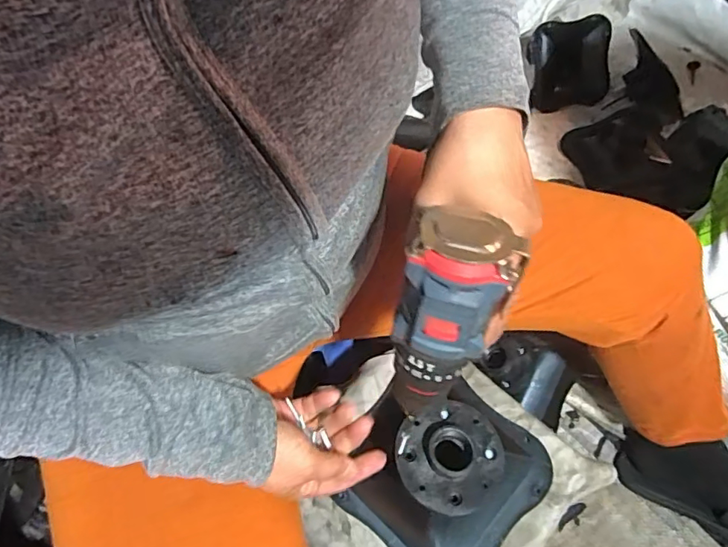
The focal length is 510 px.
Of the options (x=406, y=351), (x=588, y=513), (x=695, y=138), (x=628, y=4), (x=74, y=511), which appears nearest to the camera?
(x=406, y=351)

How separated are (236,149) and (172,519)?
0.919 feet

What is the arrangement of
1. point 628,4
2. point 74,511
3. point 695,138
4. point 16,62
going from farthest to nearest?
point 628,4, point 695,138, point 74,511, point 16,62

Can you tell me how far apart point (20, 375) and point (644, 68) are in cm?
126.9

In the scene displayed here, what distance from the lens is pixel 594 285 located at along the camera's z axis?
484 millimetres

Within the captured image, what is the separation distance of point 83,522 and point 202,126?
0.32m

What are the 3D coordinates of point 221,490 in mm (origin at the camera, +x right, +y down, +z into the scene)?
(-105, 160, 381)

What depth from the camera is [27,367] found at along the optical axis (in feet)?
1.01

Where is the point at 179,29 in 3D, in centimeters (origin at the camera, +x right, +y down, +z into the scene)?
(-6.5, -8.6, 17.9)

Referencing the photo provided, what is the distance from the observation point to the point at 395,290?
536 millimetres

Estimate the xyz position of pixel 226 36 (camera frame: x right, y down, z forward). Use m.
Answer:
(-0.051, -0.088, 0.188)

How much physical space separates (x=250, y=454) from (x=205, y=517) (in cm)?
6.4

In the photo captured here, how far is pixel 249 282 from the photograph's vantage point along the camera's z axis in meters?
0.30

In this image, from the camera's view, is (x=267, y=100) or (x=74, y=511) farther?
(x=74, y=511)

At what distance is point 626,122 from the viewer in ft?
3.67

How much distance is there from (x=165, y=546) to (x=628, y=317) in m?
0.43

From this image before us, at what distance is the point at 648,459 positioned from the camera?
0.77 metres

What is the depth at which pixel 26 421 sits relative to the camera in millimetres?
301

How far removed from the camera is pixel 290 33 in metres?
0.20

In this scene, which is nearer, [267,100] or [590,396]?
[267,100]

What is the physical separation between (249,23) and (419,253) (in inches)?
5.42

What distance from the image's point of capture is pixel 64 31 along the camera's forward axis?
141 millimetres

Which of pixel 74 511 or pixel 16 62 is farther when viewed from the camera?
pixel 74 511
